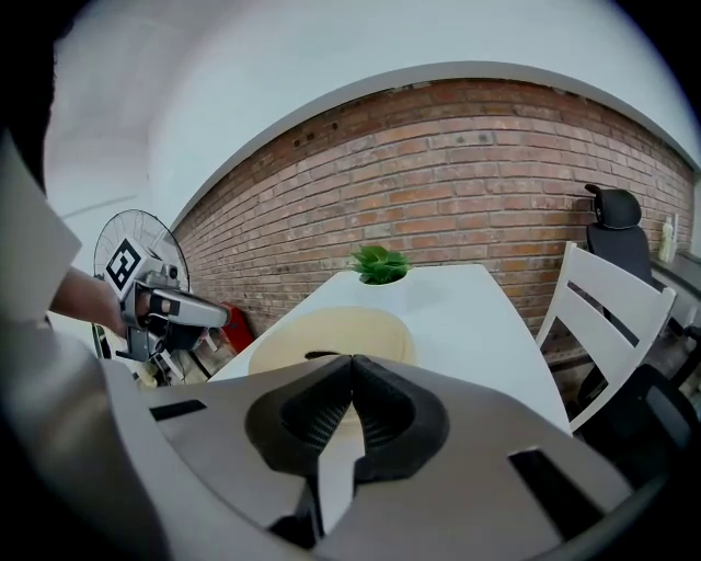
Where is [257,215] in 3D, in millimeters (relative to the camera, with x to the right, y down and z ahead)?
(-549, -355, 865)

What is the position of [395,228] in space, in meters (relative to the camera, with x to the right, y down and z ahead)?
(0.175, -0.188, 0.629)

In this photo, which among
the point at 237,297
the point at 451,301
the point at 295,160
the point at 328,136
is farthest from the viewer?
the point at 237,297

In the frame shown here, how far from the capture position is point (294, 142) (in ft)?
2.07

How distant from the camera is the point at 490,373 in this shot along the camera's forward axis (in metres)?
0.18

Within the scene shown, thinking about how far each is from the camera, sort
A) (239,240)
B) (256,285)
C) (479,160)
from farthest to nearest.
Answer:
(256,285) > (239,240) > (479,160)

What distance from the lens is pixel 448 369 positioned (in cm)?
21.7

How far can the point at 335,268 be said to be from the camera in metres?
0.80

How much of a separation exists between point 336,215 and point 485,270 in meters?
0.62

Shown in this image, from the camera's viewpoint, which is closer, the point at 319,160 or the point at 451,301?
the point at 451,301

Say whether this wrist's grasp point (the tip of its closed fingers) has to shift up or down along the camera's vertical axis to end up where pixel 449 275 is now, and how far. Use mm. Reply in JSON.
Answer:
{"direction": "up", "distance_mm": 54}

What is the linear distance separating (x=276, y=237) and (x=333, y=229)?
367 millimetres

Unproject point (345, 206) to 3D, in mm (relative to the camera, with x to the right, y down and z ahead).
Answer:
(-26, -293, 670)

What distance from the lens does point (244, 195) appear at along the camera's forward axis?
2.785 ft

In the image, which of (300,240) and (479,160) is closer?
(479,160)

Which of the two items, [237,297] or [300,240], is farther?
[237,297]

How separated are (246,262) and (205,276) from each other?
961 millimetres

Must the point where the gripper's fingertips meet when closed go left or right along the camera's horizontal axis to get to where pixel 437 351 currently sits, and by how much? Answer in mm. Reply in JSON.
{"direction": "right", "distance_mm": 158}

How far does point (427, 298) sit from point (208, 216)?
1627 mm

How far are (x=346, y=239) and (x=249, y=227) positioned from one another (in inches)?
26.43

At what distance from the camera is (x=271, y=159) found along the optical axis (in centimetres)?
70.0

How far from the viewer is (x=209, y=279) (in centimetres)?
144.2

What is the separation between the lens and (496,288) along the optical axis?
364 millimetres

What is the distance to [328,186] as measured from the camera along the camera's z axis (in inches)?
26.10

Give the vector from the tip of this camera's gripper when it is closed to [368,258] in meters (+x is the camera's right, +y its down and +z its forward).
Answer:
(0.044, -0.092, 0.248)

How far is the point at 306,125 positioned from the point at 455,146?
2.051ft

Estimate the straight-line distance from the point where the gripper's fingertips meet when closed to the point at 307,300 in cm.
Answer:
48.1
